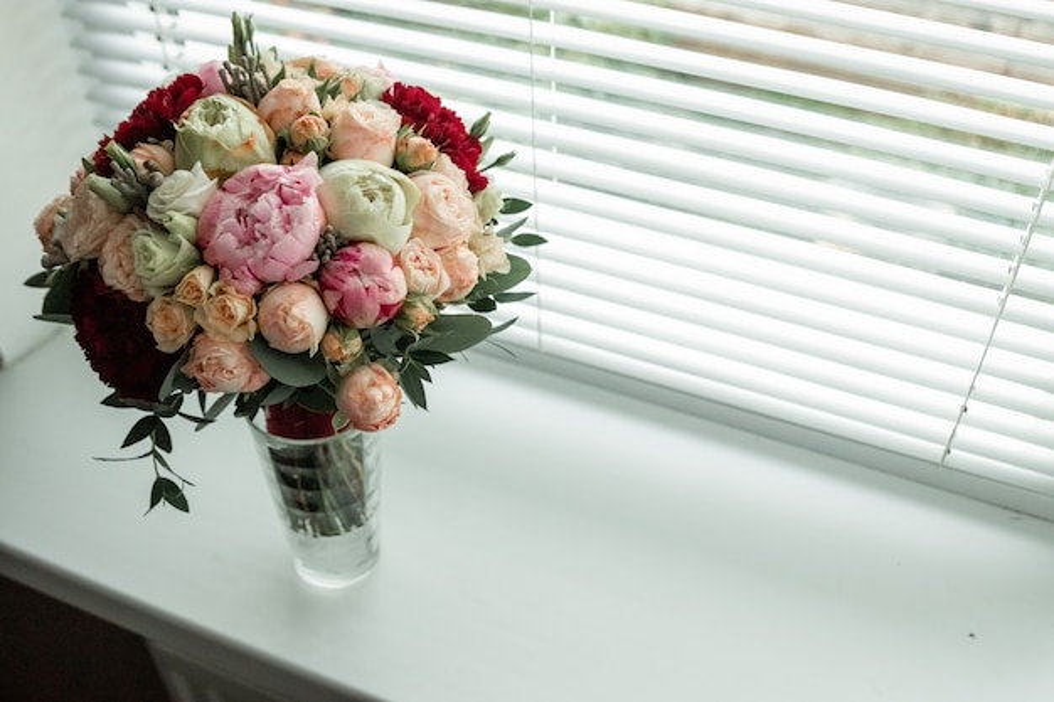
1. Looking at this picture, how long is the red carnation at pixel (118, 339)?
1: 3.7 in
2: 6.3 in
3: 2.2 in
1: 3.7 in
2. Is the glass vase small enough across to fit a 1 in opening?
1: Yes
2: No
2: No
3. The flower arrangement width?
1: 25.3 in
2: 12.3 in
2: 12.3 in
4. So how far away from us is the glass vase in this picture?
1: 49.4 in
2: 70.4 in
1: 49.4 in
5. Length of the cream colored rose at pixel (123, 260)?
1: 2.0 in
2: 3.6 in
1: 2.0 in
